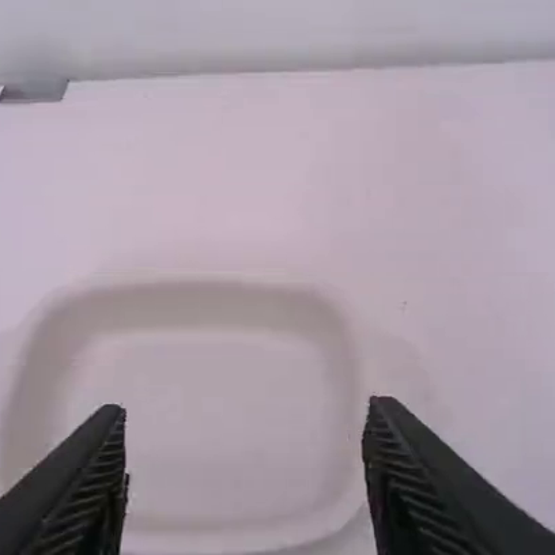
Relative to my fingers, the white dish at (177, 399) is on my left.
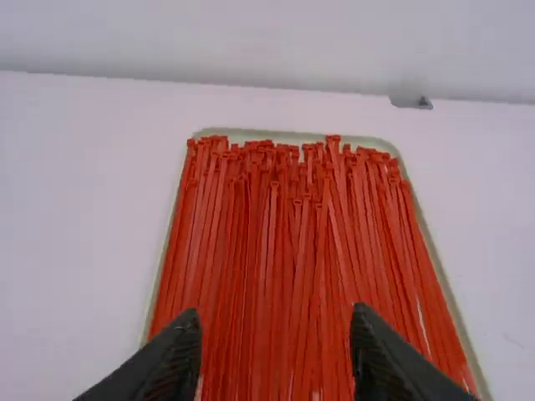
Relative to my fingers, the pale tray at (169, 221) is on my left.
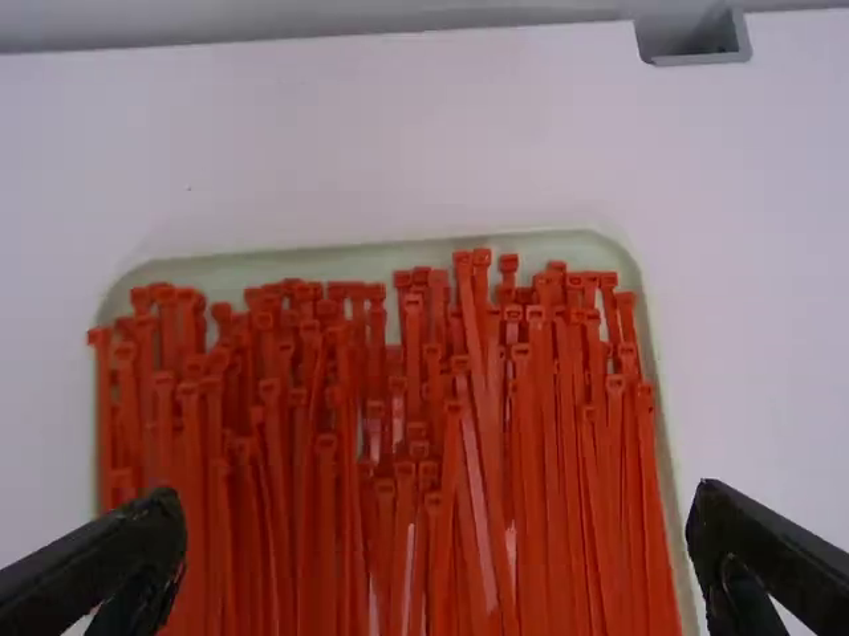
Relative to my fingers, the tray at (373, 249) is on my left.
